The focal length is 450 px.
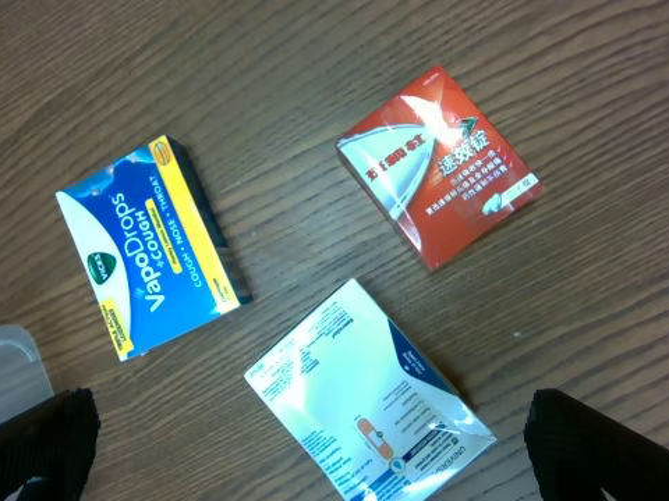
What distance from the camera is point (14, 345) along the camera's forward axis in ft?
0.89

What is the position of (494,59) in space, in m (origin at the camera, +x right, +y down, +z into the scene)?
(0.093, -0.112, 0.269)

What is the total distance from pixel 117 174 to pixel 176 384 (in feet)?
0.45

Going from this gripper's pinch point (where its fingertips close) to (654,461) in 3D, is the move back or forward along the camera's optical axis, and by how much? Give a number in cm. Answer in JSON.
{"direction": "back", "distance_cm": 3.0}

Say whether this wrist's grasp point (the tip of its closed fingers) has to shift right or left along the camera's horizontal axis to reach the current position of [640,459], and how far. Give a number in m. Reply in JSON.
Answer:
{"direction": "right", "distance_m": 0.049}

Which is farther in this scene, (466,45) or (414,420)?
(466,45)

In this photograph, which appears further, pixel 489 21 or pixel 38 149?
pixel 38 149

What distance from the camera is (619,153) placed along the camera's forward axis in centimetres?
26.0

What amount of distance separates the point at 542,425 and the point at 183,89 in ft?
0.92

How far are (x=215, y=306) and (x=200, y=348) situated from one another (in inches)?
1.78

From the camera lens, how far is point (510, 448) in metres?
0.26

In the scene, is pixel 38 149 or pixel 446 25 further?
pixel 38 149

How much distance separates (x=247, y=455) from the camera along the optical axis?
0.904ft

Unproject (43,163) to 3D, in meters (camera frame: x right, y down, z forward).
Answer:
(-0.201, -0.060, 0.298)

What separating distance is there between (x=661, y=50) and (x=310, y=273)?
232mm

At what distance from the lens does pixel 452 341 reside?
0.872ft

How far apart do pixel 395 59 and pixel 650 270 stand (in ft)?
0.61

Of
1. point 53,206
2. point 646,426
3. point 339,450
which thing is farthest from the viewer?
point 53,206

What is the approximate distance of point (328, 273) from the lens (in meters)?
0.28

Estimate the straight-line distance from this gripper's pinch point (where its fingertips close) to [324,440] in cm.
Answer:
15.1

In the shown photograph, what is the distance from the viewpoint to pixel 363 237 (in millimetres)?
273

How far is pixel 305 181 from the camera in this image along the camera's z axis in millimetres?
278

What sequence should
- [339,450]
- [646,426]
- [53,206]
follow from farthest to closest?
1. [53,206]
2. [646,426]
3. [339,450]

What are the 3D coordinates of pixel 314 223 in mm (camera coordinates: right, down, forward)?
(-13, -17, 277)

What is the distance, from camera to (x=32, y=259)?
0.30m

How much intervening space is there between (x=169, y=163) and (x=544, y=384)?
0.816ft

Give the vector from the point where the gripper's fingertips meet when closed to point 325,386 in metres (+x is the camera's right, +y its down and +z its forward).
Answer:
(0.001, 0.036, 0.141)
